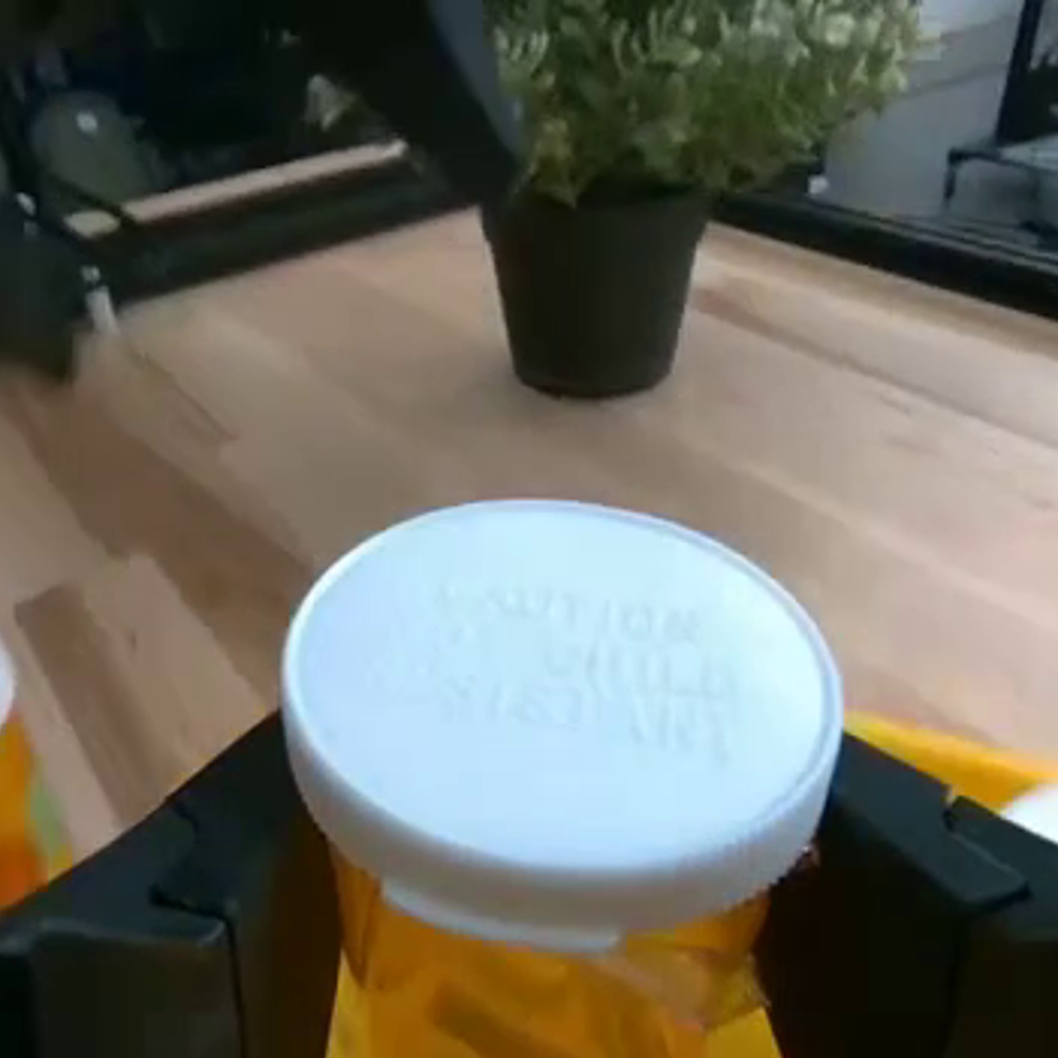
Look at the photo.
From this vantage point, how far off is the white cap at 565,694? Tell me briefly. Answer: The range from the camera to the white cap at 565,694 is 2.9 in.
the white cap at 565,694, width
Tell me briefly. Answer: Width-wise, the white cap at 565,694 comes in at 1.6 in.
